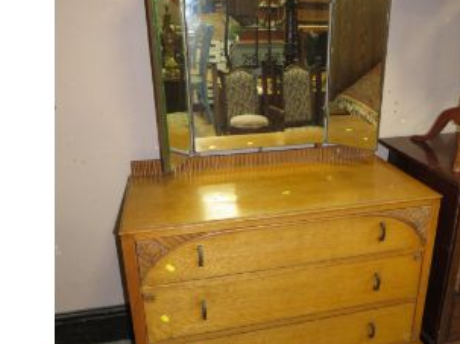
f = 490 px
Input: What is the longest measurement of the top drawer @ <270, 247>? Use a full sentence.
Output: The physical length of the top drawer @ <270, 247> comes to roughly 0.87 m.
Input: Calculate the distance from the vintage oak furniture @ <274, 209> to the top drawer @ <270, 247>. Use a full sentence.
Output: As the crow flies, the vintage oak furniture @ <274, 209> to the top drawer @ <270, 247> is 0.12 m.
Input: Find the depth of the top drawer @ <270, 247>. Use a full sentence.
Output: The top drawer @ <270, 247> has a depth from the camera of 1.54 m.
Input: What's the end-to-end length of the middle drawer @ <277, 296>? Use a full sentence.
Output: From one end to the other, the middle drawer @ <277, 296> is roughly 0.90 m.
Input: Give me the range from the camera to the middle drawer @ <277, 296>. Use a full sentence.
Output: The middle drawer @ <277, 296> sits 1.61 m from the camera.
